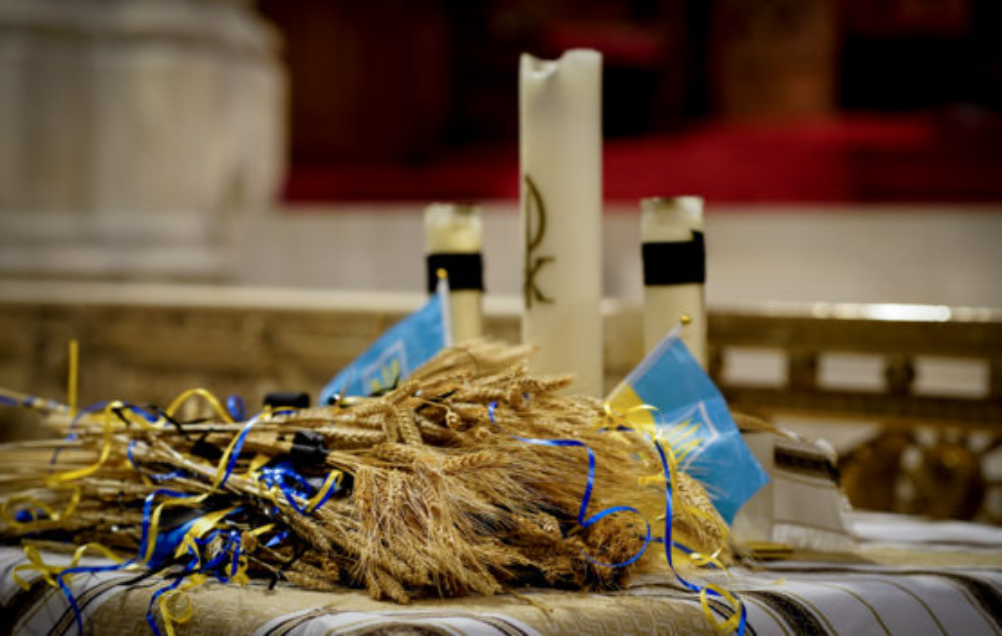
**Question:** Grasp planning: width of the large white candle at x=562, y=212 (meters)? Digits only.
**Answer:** 0.075

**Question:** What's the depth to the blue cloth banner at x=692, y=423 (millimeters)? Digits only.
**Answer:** 1282

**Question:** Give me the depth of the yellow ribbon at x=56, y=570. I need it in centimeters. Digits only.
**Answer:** 119.9

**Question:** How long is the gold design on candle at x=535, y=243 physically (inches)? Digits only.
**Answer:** 5.1

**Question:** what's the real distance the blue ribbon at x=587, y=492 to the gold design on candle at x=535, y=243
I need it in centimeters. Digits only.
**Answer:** 33.3

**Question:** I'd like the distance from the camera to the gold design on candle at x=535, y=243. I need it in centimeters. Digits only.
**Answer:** 135.0

